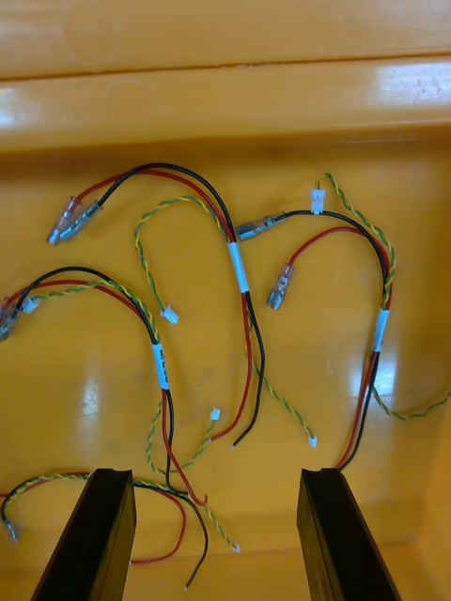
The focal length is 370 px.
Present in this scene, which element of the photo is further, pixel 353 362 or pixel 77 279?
pixel 353 362

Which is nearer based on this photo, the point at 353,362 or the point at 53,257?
the point at 53,257

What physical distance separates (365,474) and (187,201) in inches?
7.89

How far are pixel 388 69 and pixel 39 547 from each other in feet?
1.035

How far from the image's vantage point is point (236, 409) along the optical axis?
20.7 centimetres

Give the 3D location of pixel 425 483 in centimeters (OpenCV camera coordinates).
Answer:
(13.5, 11.9, 23.8)

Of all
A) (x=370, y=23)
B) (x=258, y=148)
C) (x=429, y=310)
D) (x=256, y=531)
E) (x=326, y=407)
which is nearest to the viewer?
(x=370, y=23)

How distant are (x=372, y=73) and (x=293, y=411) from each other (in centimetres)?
16.8

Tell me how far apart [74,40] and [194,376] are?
5.97 inches

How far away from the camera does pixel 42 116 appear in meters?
0.088

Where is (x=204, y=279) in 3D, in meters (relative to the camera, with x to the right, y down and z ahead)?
(-0.006, -0.010, 0.174)

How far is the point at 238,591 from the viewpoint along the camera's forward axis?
242 millimetres

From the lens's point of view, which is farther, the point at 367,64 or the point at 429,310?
the point at 429,310

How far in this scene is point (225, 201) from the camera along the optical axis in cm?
16.0

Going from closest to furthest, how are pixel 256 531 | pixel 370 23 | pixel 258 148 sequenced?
pixel 370 23 → pixel 258 148 → pixel 256 531

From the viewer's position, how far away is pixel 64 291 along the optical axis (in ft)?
0.569

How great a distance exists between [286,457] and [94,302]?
0.145 m

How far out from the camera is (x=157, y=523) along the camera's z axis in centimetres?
24.3

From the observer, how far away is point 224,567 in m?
0.253

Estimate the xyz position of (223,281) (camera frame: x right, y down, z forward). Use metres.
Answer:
(0.003, -0.009, 0.175)

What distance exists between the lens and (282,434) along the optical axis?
0.706ft

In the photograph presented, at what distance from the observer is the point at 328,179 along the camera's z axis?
0.158 m

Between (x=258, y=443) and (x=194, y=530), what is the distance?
0.280 feet
